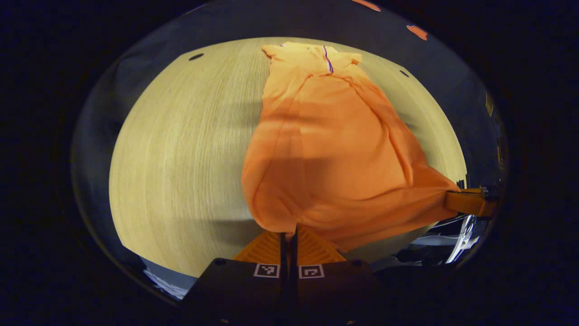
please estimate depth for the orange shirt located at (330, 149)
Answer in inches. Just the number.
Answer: 7.3
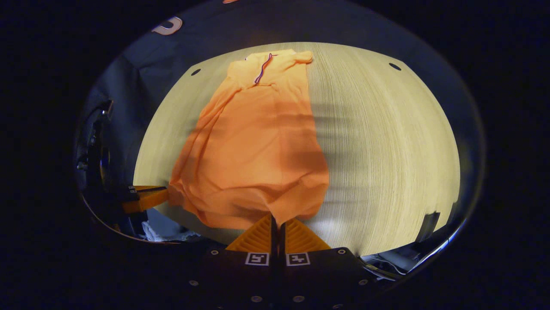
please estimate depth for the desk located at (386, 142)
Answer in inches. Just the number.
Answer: 7.3
